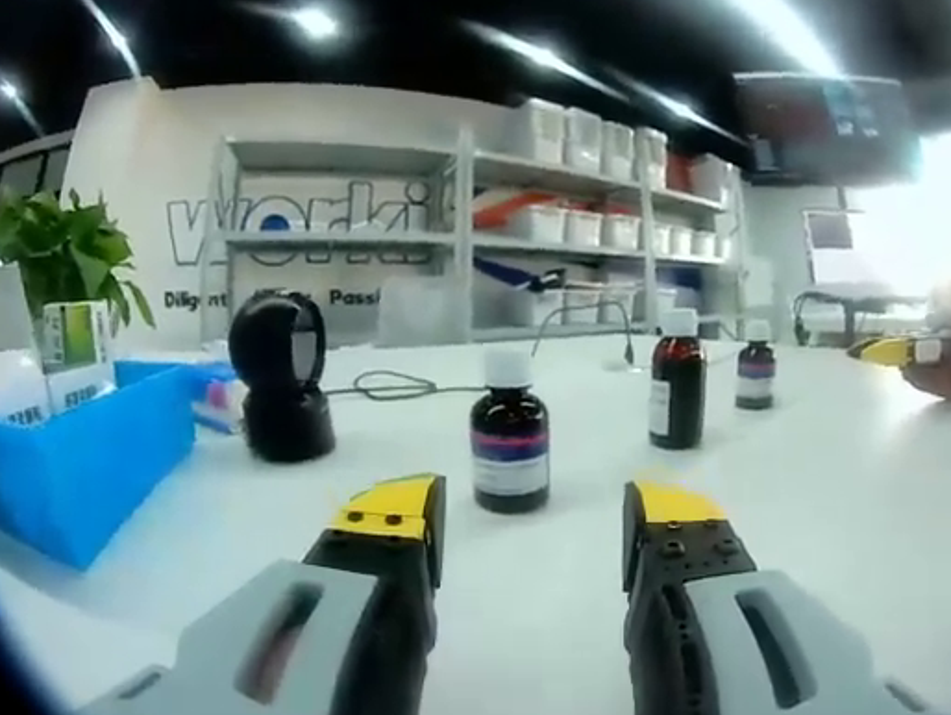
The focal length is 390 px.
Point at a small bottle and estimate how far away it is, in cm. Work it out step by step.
Location: (509, 419)
Edges: (470, 430), (548, 430)
Apparent size = 548 − 470 = 78 px
True size ≈ 4.4 cm
Distance from the camera = focal length × true size ÷ apparent size = 390 × 4.4 ÷ 78 = 22.0 cm
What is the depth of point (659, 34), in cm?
262.4
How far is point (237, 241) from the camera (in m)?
1.779
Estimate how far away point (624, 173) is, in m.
2.866
